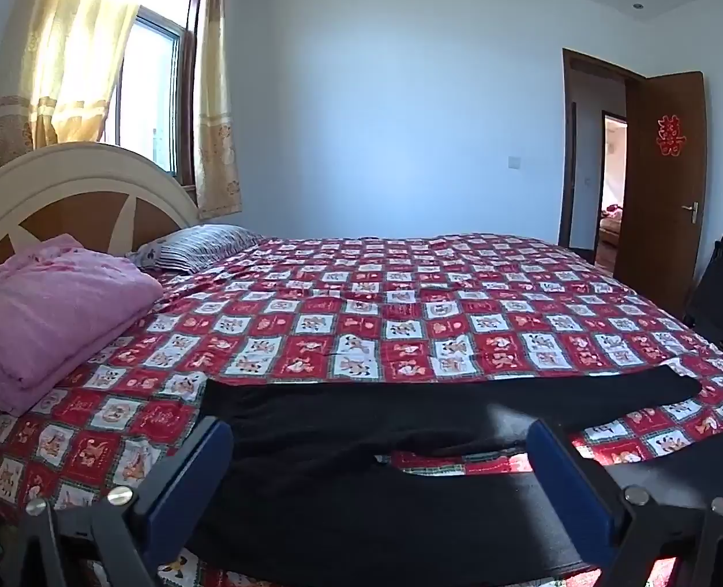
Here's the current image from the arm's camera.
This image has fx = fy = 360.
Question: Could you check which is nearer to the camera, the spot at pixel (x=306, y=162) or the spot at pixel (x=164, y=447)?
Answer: spot at pixel (x=164, y=447)

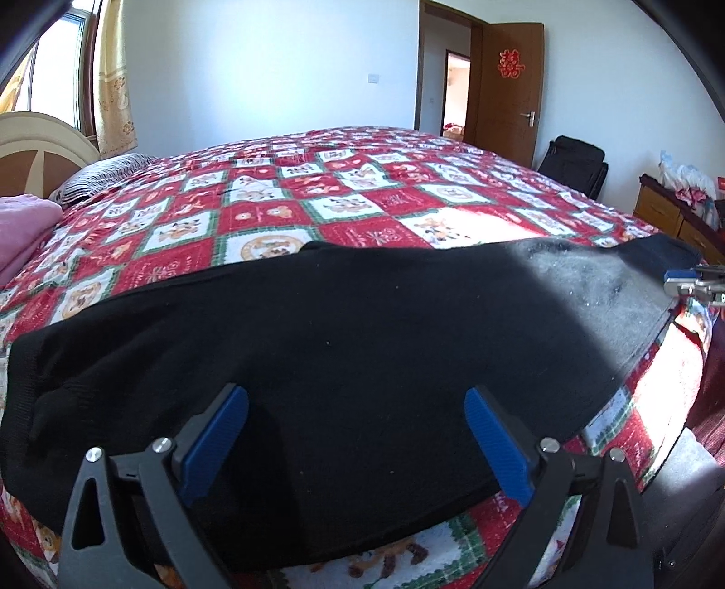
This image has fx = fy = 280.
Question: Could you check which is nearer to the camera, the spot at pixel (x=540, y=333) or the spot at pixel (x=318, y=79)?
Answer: spot at pixel (x=540, y=333)

